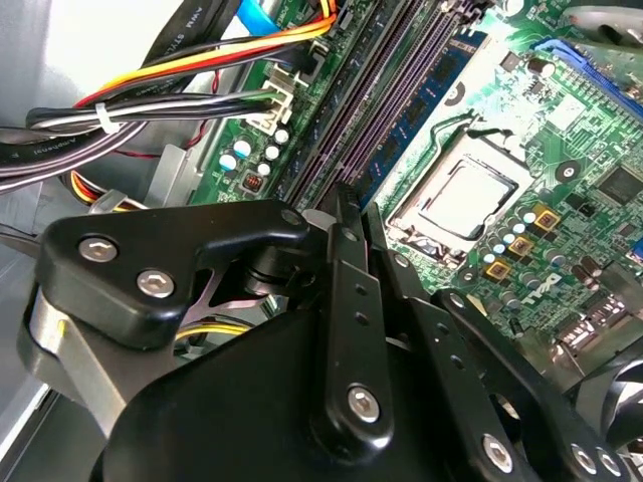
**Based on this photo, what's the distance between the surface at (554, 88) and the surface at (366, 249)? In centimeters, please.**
around 12.1 centimeters

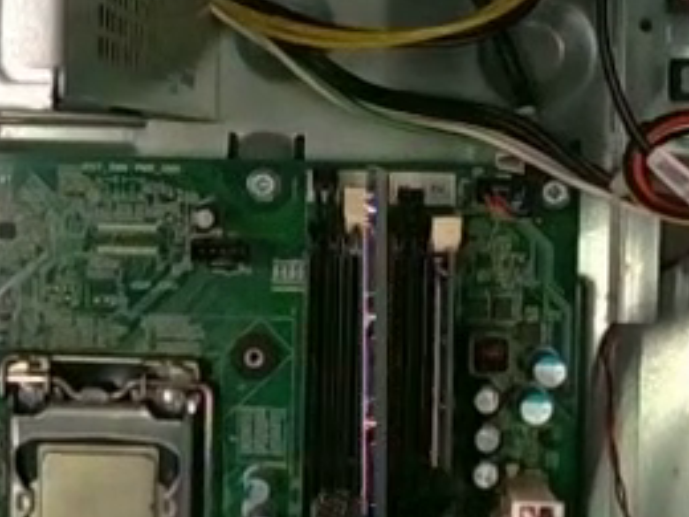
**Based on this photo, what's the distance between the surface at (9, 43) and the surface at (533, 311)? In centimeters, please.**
around 17.4 centimeters

